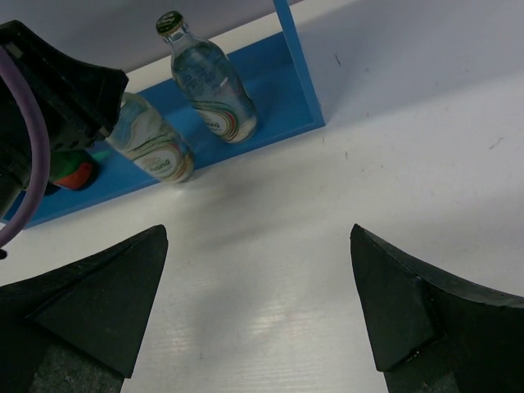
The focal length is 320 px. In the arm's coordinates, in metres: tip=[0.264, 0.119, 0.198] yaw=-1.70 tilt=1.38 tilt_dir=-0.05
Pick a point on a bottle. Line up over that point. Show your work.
Bottle: at (205, 74)
Going straight down, the gripper lands at: (337, 302)
Offset right in the picture ≈ -0.091 m
Offset up in the picture ≈ 0.209 m
Picture right, in the arm's axes = (cos(yaw), sin(yaw)) = (cos(-1.70), sin(-1.70)) = (-0.129, -0.992)
Picture up, in the arm's axes = (-sin(yaw), cos(yaw)) = (0.992, -0.129)
Move = offset right × picture right + offset up × picture up = -0.091 × (-0.129, -0.992) + 0.209 × (0.992, -0.129) = (0.219, 0.063) m
New position = tip + move = (0.264, 0.119) + (0.219, 0.063) = (0.483, 0.182) m
Length of the move = √(0.219² + 0.063²) = 0.228 m
Already lined up (within 0.02 m)? 0.228 ≥ 0.02, so no
